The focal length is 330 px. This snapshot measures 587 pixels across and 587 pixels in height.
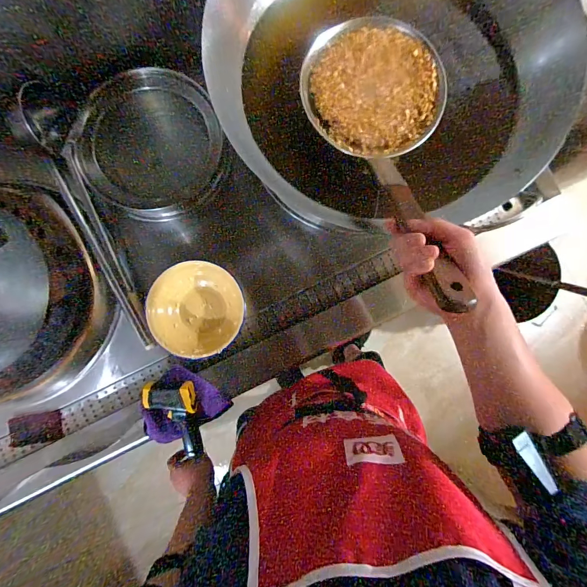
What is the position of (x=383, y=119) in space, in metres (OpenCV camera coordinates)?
(0.156, -0.302, 0.575)

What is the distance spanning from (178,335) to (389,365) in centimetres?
104.5

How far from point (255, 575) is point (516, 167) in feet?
2.13

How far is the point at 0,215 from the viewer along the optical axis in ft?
1.75

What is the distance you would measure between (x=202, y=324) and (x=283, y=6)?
0.61 meters

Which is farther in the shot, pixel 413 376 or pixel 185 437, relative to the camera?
pixel 413 376

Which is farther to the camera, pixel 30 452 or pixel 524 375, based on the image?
pixel 30 452

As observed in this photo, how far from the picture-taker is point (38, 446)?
68.8 cm

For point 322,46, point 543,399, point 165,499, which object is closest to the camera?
point 543,399

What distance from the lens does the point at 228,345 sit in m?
0.67

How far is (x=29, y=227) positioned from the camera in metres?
0.58

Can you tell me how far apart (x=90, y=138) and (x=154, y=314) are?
398 mm

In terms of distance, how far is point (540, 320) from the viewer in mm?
1119

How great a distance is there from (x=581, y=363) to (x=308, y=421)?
1.61 metres

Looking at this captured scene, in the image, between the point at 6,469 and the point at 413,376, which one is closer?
the point at 6,469

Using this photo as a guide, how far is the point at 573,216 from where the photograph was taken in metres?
1.51

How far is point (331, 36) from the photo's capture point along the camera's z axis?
0.57 m

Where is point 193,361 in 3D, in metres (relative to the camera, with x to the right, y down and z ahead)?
(-0.197, 0.134, 0.652)

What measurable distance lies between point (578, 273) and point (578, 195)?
352 mm

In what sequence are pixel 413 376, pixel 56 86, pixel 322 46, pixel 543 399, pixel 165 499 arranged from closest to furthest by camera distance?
pixel 543 399, pixel 322 46, pixel 56 86, pixel 165 499, pixel 413 376

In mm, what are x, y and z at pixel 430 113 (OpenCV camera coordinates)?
(238, -312, 574)

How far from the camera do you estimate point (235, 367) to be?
2.215 feet

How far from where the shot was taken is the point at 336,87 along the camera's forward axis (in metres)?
0.57
